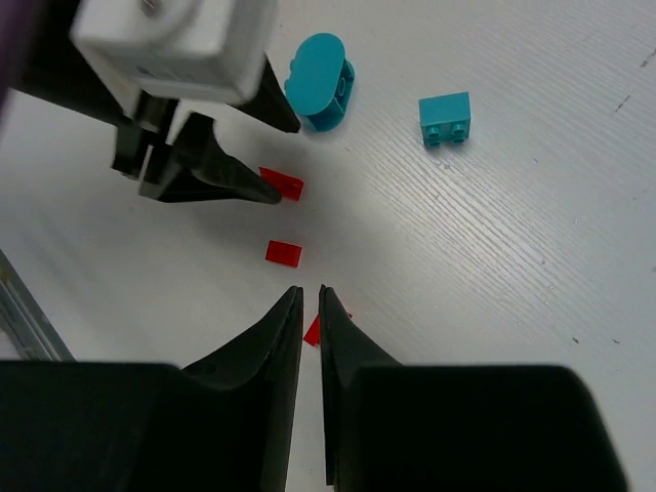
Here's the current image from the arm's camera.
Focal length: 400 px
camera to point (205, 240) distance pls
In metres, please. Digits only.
0.335

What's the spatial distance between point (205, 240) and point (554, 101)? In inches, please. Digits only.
11.0

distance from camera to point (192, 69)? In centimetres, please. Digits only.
11.9

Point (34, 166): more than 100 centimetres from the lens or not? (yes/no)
no

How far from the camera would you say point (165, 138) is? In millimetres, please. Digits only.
203

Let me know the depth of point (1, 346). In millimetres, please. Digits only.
381

